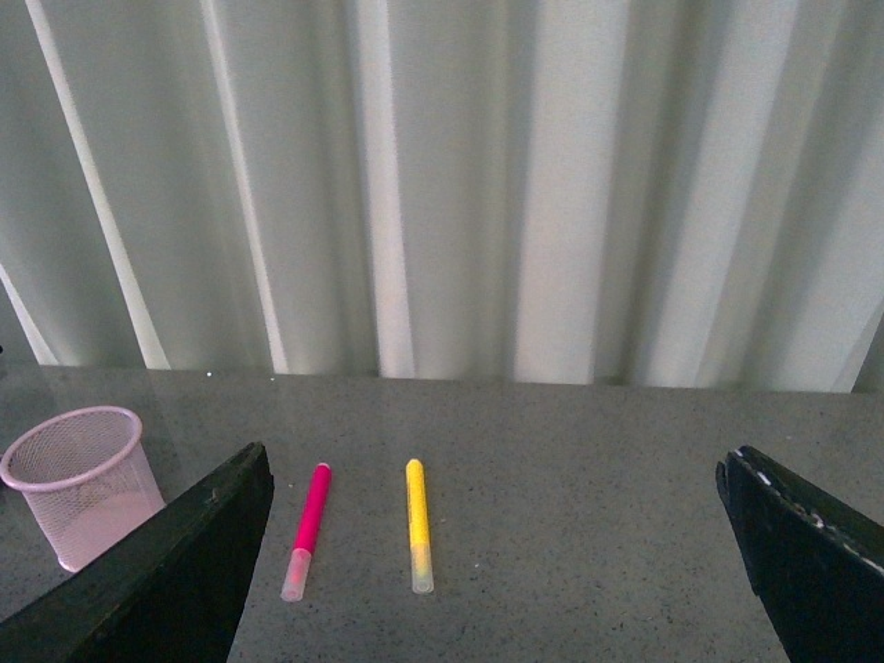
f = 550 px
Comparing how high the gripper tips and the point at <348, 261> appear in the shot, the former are lower.
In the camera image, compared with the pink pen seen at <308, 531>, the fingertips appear higher.
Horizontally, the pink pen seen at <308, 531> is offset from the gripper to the left.
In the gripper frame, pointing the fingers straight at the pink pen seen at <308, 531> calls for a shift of 11.7 cm left and 28.7 cm down.
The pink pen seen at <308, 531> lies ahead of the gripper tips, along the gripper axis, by 22.9 cm.
